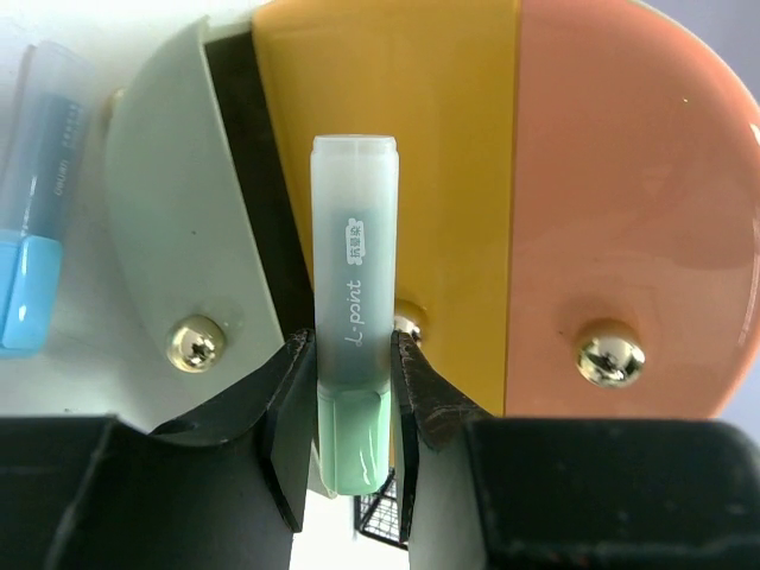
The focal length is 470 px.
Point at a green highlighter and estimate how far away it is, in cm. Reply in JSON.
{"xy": [354, 166], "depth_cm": 11.1}
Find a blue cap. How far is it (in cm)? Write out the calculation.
Position in the image: (30, 261)
Opposite edges: (31, 236), (31, 354)
Apparent size = 354 - 236 = 118 px
Physical size ≈ 4.4 cm
Distance from the camera = focal length × physical size / apparent size = 470 × 4.4 / 118 = 17.5 cm
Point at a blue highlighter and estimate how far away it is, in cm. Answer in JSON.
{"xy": [51, 121], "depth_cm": 17.4}
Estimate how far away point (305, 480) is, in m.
0.117
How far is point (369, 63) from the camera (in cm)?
13.3
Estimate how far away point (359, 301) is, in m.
0.126
